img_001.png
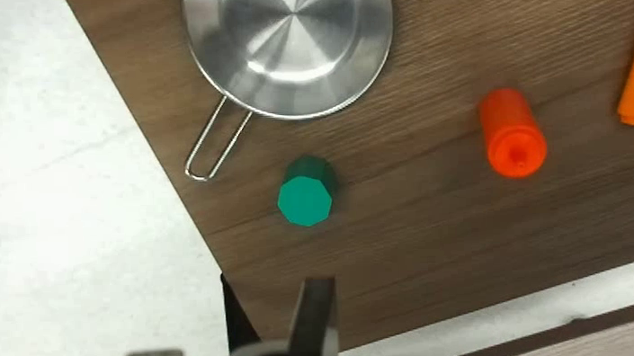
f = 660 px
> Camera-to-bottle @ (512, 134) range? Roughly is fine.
39 cm.
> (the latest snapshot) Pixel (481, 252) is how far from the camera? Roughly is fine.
52 cm.
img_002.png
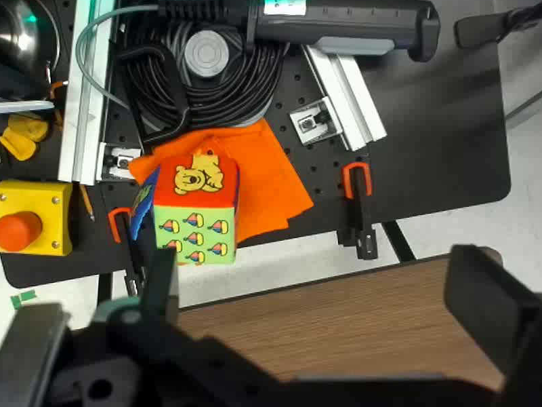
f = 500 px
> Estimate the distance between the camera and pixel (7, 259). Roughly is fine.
61 cm.
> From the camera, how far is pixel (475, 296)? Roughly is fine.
15 cm.
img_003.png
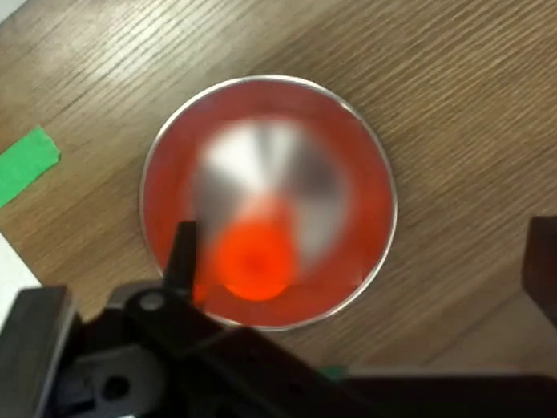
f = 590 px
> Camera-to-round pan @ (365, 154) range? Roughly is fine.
32 cm.
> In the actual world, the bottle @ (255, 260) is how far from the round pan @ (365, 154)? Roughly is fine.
9 cm.
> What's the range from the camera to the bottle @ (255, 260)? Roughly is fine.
34 cm.
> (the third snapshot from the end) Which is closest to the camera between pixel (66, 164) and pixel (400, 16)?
Pixel (400, 16).
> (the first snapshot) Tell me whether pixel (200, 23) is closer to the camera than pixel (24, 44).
Yep.
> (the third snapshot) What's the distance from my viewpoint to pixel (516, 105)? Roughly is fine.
32 cm.
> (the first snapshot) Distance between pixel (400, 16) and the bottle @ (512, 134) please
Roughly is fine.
12 cm.
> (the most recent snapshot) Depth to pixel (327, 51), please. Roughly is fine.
32 cm.
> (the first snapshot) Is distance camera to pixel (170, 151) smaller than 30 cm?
Nope.
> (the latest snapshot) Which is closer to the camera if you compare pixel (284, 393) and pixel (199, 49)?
Pixel (284, 393).
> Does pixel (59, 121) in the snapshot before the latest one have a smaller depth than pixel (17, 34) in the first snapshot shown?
Yep.
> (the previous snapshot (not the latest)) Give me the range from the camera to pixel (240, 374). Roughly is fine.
9 cm.
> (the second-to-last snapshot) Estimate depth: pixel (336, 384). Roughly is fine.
10 cm.
